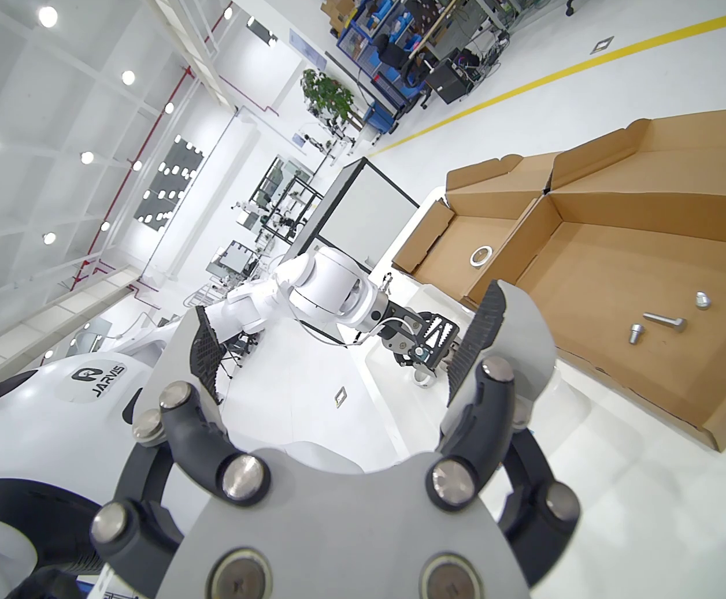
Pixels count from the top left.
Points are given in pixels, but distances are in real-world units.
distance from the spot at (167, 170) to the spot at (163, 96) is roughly 1.26 metres
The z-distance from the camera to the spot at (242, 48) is 4.59 metres.
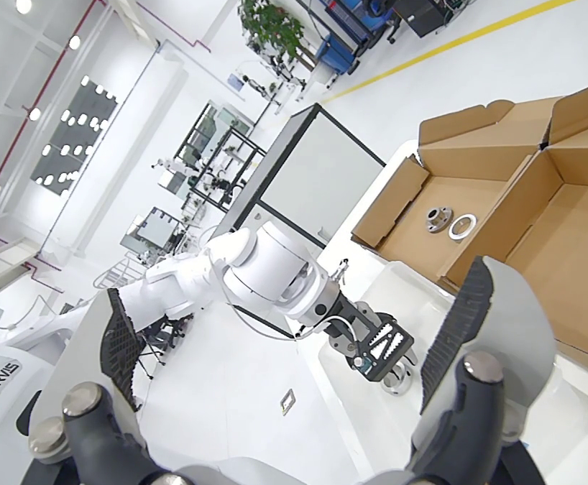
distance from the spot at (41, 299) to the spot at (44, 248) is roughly 0.88 metres
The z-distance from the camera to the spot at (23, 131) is 5.29 metres.
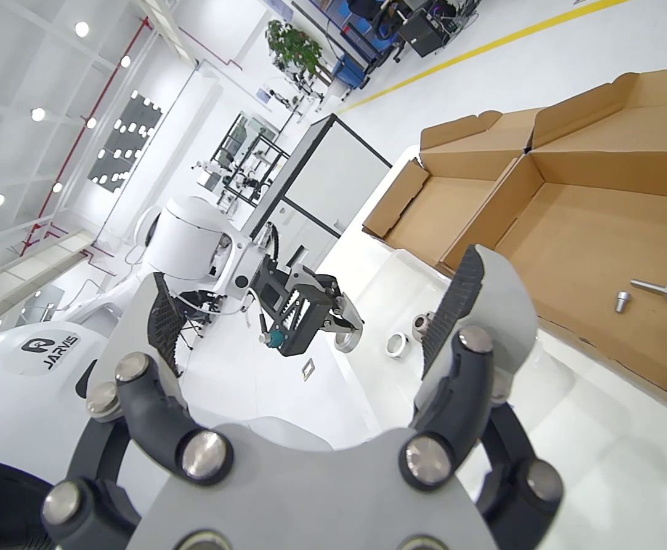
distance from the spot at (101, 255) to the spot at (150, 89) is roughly 3.26 metres
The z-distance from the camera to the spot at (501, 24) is 2.39 metres.
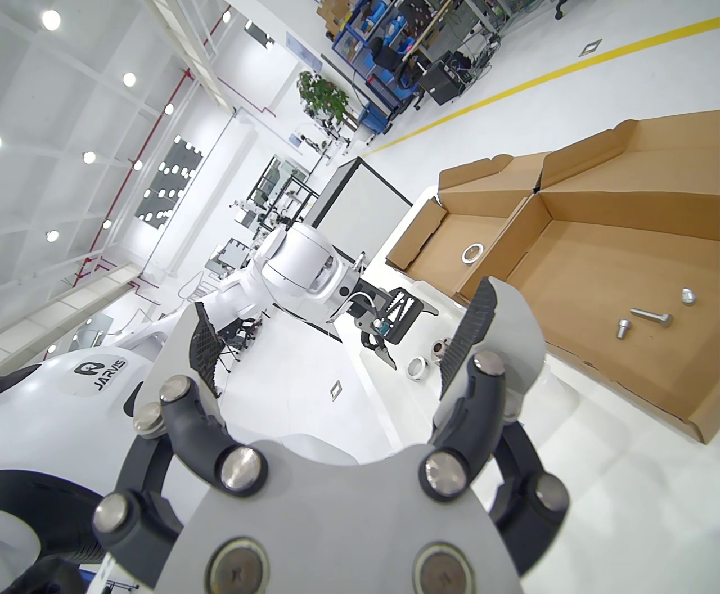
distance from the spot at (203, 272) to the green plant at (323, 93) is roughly 4.28 metres
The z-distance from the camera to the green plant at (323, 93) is 4.86 metres.
